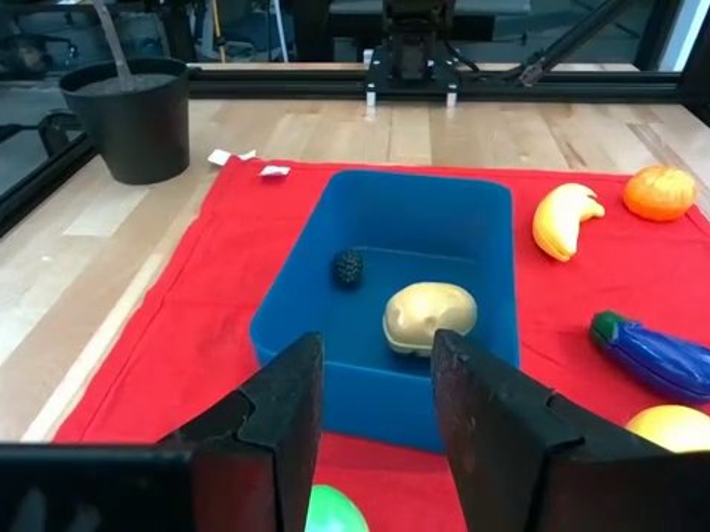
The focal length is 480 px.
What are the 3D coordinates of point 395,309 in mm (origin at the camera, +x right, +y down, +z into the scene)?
(24, 26, 290)

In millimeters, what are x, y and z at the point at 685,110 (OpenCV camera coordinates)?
(416, -197, 617)

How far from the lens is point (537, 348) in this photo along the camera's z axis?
0.301 meters

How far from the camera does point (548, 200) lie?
1.291ft

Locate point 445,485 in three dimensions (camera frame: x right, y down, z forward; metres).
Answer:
(0.044, 0.106, 0.231)

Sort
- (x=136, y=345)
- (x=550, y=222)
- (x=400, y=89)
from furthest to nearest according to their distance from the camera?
(x=400, y=89) > (x=550, y=222) > (x=136, y=345)

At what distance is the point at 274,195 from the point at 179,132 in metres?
0.121

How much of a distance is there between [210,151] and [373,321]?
0.326m

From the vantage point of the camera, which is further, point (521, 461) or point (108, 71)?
point (108, 71)

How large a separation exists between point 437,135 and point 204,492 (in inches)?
22.36

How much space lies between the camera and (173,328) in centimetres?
31.7

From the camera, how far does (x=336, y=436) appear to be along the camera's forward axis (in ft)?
0.828

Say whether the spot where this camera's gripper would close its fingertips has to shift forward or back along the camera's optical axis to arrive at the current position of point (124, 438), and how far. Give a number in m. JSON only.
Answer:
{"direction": "forward", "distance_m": 0.141}

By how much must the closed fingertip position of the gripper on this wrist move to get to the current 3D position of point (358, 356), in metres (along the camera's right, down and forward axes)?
(-0.004, 0.036, 0.188)

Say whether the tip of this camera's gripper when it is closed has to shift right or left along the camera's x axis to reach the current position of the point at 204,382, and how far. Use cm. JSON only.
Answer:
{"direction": "left", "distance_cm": 9.6}

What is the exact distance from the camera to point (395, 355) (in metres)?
0.299

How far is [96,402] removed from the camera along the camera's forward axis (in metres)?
0.269

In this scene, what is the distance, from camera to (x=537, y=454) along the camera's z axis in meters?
0.061

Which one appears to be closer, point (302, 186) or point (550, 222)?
point (550, 222)

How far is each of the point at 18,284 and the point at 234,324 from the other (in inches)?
7.23

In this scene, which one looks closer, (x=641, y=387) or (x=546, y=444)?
(x=546, y=444)

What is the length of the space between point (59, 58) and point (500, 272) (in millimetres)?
4059

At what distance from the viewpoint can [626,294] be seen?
34.0 cm

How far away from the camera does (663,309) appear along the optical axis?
327 mm

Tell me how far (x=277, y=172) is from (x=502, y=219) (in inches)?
9.56

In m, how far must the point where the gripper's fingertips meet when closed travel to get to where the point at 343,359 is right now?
0.190

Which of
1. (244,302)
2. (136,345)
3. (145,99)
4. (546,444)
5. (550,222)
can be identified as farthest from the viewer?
(145,99)
